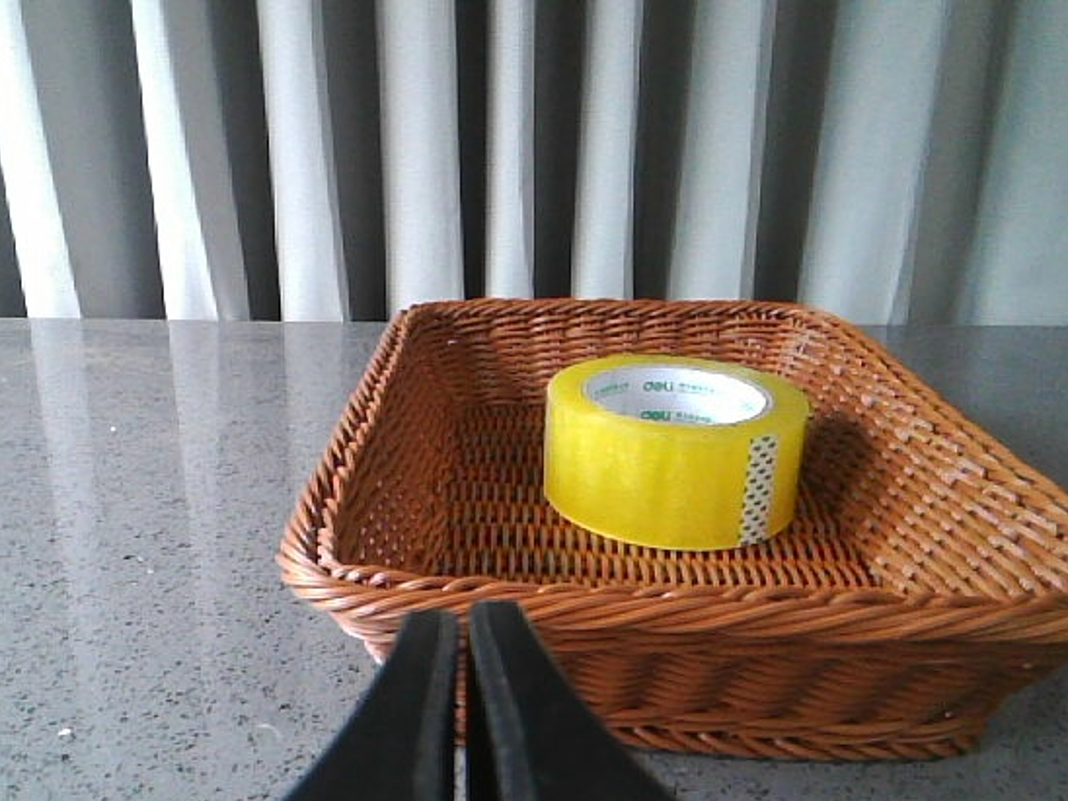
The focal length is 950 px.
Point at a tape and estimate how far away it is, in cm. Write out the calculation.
Position in the image: (673, 453)
Endpoints: (546, 436), (797, 468)
Apparent size = √((797 − 546)² + (468 − 436)²) = 253 px
Actual size ≈ 10.4 cm
Depth = focal length × actual size / apparent size = 950 × 10.4 / 253 = 39.1 cm
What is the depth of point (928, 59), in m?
0.682
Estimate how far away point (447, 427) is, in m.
0.508
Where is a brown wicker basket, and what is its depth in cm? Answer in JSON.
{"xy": [934, 575], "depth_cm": 33.8}
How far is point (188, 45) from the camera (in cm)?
70.3
